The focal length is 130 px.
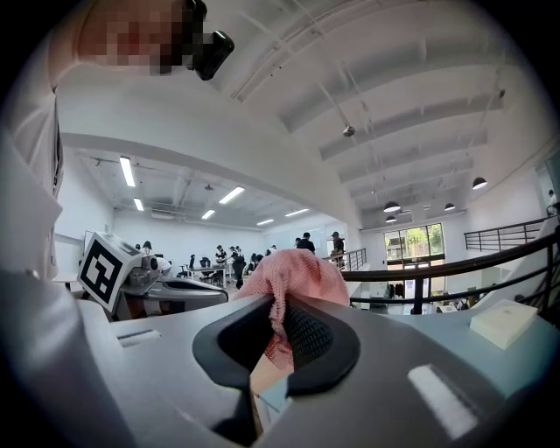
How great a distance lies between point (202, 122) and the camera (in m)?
1.206

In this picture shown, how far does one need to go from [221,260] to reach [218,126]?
199.24 inches

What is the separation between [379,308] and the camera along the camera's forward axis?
19.910ft

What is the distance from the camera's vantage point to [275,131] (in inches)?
87.21

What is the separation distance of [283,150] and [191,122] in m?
1.646

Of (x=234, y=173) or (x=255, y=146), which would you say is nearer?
(x=234, y=173)

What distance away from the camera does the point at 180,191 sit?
430.4 centimetres

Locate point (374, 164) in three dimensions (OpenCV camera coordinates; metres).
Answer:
(3.423, -2.301, 3.886)

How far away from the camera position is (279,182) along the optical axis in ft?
6.927

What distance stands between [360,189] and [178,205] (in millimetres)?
8569

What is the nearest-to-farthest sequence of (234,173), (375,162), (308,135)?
(234,173) → (308,135) → (375,162)

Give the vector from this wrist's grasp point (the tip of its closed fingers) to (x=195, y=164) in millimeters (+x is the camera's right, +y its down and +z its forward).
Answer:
(-930, -765, 1161)

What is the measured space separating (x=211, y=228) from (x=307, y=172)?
5983 mm

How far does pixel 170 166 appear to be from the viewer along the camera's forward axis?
298.8cm

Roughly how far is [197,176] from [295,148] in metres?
3.254

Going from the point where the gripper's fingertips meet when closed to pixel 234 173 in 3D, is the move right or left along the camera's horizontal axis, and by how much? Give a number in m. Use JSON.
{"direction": "left", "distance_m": 0.561}

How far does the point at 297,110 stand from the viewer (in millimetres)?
2174

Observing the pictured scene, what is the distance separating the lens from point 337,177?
4.632 m

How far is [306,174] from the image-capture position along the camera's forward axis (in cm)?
286.1

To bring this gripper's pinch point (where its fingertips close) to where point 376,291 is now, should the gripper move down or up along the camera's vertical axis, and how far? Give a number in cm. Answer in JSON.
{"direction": "down", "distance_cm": 392.5}

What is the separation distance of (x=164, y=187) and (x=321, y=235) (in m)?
7.037

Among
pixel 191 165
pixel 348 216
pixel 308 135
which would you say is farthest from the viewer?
pixel 348 216

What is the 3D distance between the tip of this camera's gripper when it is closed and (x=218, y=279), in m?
5.926

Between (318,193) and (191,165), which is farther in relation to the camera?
(318,193)

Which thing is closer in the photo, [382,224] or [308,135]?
[308,135]

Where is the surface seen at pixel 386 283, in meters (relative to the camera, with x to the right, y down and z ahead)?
(6.466, 3.367, 6.325)

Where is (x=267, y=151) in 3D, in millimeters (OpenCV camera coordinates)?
(-187, -1247, 1986)
